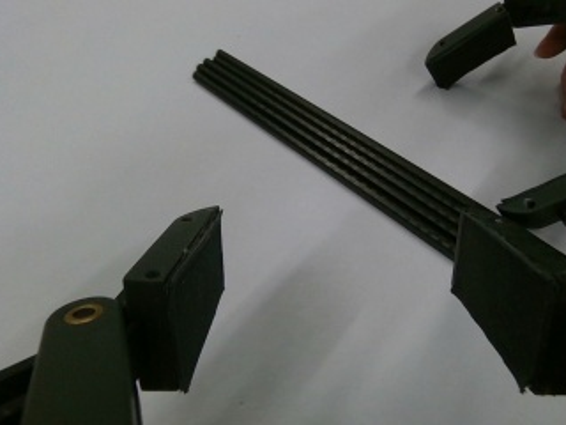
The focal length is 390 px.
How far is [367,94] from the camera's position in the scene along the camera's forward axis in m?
0.19

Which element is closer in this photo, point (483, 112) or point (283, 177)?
point (283, 177)

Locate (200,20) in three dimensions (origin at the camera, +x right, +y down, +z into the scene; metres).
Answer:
(-0.044, -0.104, 0.210)

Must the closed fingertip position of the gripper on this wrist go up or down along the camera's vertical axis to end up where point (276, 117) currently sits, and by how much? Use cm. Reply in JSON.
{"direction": "up", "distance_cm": 5.0}

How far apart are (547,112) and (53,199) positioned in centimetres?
23.5

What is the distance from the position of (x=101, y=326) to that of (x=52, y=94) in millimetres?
152

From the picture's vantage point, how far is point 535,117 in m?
0.19

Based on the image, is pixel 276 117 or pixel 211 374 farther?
pixel 276 117

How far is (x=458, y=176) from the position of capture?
0.17 meters

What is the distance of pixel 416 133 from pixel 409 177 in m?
0.03

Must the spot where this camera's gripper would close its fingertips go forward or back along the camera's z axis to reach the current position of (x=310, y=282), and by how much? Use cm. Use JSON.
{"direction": "forward", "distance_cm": 2.7}

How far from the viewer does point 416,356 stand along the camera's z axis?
12.8 centimetres

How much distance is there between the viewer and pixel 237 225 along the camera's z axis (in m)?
0.15

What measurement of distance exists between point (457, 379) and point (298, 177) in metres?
0.10

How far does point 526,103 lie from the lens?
19.5 cm

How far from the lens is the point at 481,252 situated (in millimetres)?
84

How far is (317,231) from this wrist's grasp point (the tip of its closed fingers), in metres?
0.04

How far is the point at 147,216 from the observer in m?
0.15

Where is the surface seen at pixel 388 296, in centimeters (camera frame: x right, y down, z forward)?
(3.9, 3.1, 13.8)

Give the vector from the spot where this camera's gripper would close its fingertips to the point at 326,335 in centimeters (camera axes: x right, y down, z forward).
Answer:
(-0.2, 3.4, 1.7)

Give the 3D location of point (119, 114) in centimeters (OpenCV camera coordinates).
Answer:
(-7.2, -4.3, 17.4)

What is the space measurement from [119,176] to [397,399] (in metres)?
0.13

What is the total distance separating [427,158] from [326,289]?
80 millimetres

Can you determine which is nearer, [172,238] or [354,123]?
[172,238]

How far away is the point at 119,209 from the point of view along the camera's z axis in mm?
150

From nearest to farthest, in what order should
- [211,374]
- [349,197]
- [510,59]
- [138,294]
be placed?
1. [138,294]
2. [211,374]
3. [349,197]
4. [510,59]

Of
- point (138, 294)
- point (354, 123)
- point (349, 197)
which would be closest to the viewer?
point (138, 294)
